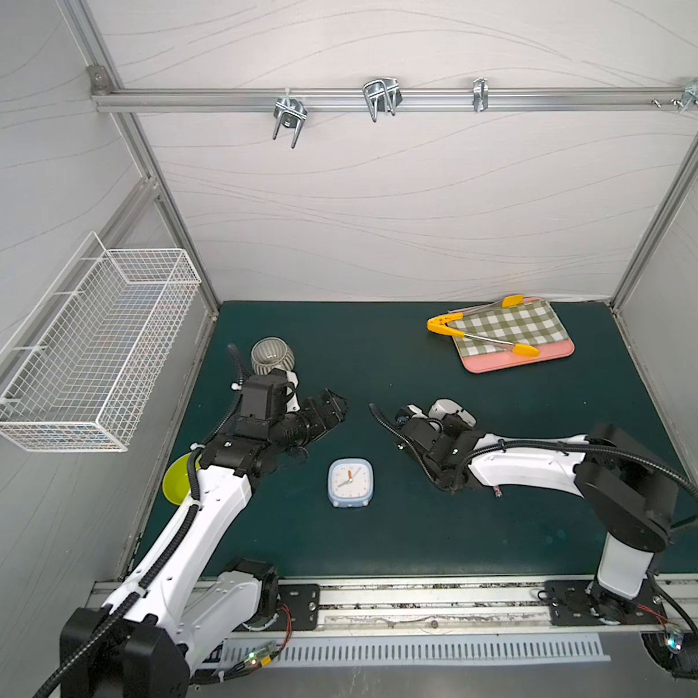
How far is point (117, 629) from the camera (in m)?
0.41
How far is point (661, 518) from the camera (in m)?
0.47
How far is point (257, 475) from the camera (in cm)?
56.9
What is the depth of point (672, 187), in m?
0.99
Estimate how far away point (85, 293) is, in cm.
71.6
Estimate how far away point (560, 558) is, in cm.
81.2
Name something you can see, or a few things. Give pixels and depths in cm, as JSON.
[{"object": "pink tray checkered cloth", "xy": [495, 337], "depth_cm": 115.4}, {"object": "blue alarm clock", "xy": [351, 480], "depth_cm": 86.6}, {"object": "white wire basket", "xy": [83, 366], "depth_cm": 69.6}, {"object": "yellow steel tongs", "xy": [437, 324], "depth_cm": 115.6}, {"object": "aluminium crossbar", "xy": [390, 96], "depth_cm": 75.8}]
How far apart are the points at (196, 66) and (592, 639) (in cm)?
124.5
